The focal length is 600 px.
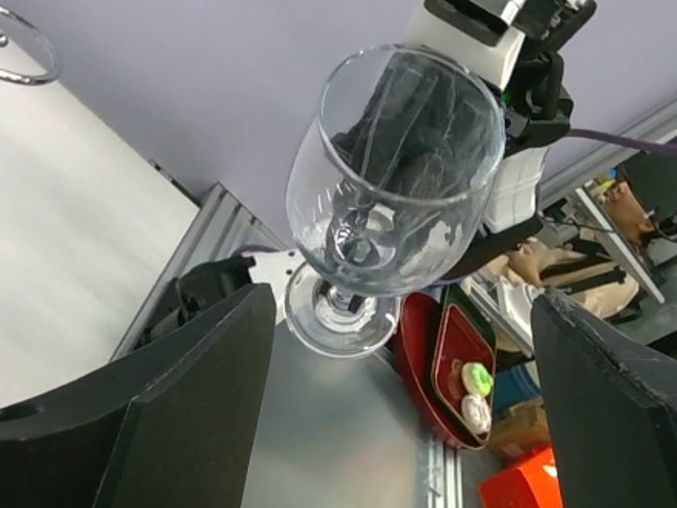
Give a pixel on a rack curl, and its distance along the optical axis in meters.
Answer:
[3, 39], 0.721 meters

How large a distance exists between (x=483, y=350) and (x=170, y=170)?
714mm

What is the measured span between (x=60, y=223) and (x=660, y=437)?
680 mm

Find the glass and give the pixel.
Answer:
(396, 185)

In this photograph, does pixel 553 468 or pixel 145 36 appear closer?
pixel 145 36

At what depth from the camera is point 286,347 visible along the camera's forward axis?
83.6cm

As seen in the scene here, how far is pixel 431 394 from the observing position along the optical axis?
1007mm

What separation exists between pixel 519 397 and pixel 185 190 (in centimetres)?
243.4

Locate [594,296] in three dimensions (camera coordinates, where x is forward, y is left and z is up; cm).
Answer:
(163.1, -71.8, -11.9)

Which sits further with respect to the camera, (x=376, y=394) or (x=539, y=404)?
(x=539, y=404)

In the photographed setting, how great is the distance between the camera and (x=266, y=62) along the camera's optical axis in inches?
30.92

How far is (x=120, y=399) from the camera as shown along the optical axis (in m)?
0.084

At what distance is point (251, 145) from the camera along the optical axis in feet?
2.835

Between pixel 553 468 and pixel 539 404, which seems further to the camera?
pixel 539 404

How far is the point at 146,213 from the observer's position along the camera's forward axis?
2.523 ft

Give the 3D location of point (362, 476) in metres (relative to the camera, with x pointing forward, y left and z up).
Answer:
(0.812, -0.033, -0.295)

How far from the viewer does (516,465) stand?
2510 mm

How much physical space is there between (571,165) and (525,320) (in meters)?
0.777

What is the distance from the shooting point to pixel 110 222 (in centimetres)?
71.7
